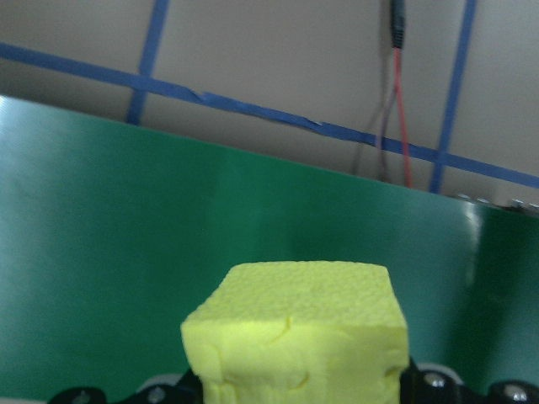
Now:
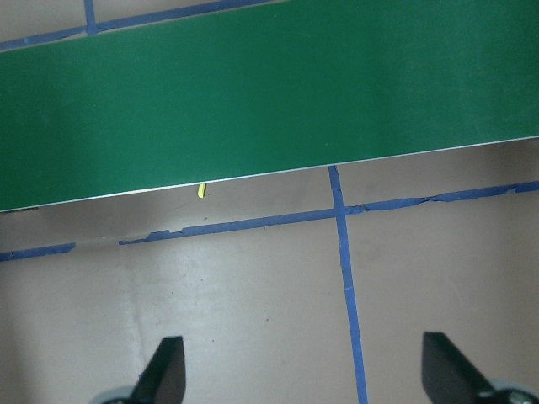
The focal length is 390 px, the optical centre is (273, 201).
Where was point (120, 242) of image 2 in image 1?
out of view
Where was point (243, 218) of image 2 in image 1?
out of view
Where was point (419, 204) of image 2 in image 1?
out of view
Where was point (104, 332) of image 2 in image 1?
out of view
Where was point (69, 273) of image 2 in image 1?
out of view
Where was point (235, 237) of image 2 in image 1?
out of view
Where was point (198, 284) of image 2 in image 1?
out of view
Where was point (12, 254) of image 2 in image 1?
out of view
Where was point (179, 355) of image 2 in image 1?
on the gripper
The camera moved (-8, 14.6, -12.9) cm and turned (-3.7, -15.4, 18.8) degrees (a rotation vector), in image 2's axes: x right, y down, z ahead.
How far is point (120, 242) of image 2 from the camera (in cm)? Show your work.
Match in image 1: out of view, so can't triangulate
Depth by eye ≈ 44.5 cm
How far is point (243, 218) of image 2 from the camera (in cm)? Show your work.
Match in image 1: out of view, so can't triangulate
Depth by eye ≈ 43.3 cm
